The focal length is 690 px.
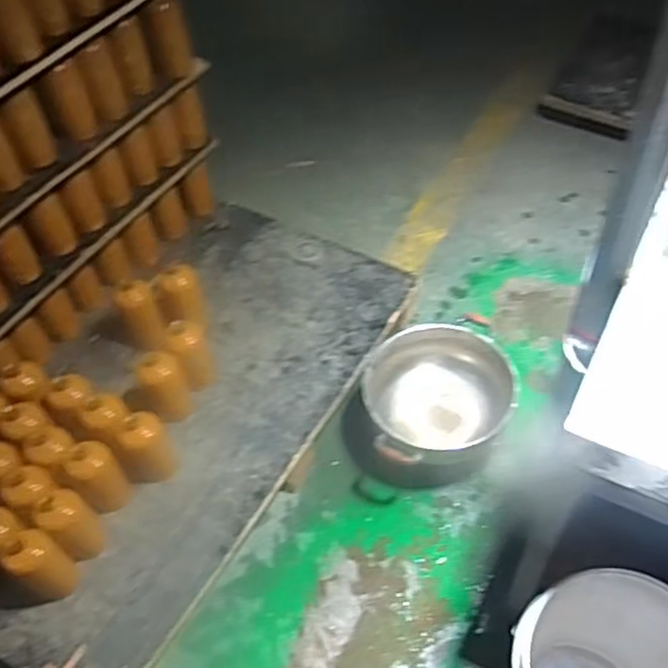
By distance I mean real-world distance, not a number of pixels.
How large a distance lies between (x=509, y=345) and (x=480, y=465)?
38.1 cm

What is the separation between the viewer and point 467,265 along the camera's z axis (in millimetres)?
1954

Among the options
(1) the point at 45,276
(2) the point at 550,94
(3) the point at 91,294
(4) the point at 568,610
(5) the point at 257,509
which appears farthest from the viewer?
(2) the point at 550,94

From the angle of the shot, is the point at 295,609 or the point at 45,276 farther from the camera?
the point at 45,276

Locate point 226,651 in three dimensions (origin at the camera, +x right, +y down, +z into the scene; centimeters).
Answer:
(-20.6, 62.0, 132.2)

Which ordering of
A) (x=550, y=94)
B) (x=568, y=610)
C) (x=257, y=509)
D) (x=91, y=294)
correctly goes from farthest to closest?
(x=550, y=94)
(x=91, y=294)
(x=257, y=509)
(x=568, y=610)

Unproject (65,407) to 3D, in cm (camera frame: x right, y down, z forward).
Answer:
(-52.3, 15.4, 144.1)

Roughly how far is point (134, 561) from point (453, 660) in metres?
0.66

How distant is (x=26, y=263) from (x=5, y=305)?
0.325ft

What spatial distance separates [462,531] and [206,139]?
45.60 inches

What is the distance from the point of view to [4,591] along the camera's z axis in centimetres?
133.3

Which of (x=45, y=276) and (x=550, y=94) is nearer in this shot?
(x=45, y=276)

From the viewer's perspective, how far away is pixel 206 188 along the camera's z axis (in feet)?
6.32

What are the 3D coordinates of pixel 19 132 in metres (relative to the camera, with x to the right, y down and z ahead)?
(-0.587, -0.372, 1.454)

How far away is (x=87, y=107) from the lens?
153.3 cm

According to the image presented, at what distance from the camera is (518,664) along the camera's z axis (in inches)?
38.12

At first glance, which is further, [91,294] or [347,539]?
[91,294]

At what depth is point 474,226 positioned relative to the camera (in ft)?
6.73

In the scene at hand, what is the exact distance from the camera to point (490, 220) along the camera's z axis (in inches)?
81.28

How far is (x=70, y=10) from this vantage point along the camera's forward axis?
1414mm

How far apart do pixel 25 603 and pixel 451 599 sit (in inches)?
32.30

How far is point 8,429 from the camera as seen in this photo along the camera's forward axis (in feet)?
4.59

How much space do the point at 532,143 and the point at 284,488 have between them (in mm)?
1385
